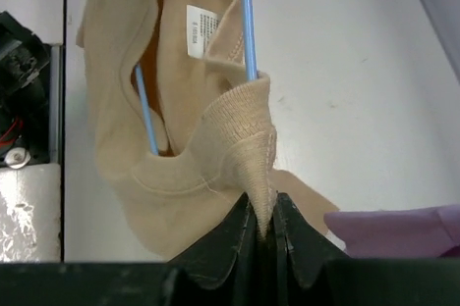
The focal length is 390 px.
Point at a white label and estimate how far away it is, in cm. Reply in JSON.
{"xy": [203, 22], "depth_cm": 21.3}
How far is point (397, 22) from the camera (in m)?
0.792
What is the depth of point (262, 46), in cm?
68.2
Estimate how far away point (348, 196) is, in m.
0.588
